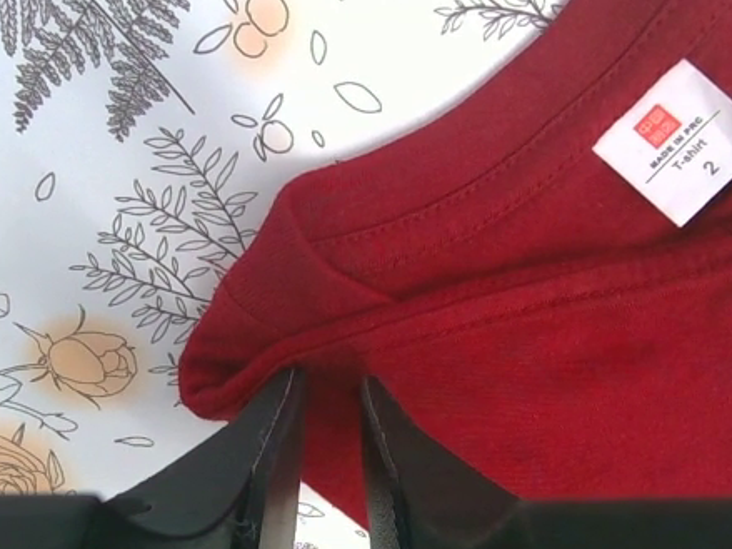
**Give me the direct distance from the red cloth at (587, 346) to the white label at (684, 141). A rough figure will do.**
5 cm

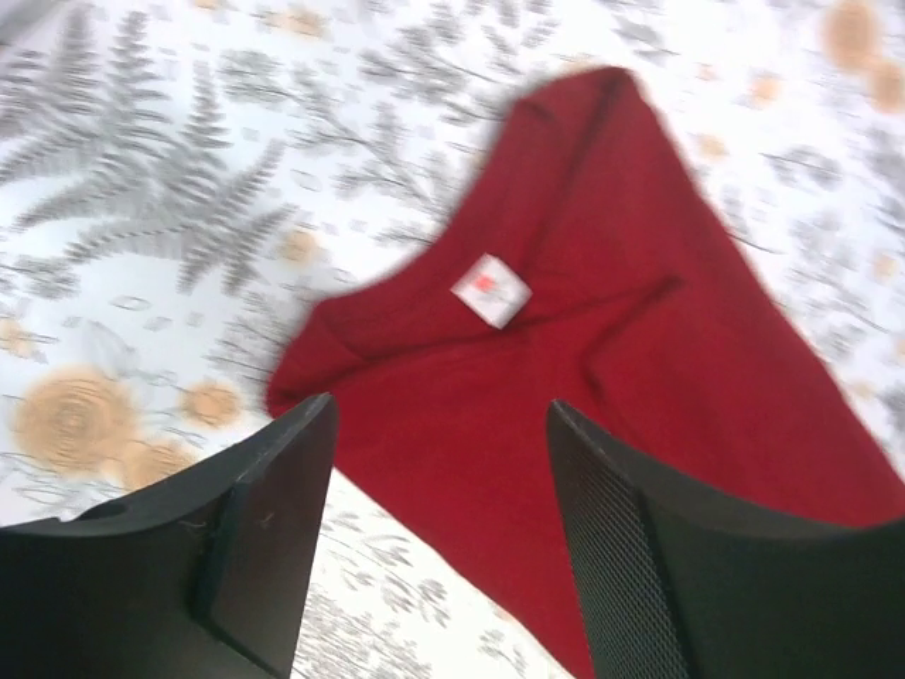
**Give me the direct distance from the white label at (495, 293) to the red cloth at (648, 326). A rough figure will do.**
9 cm

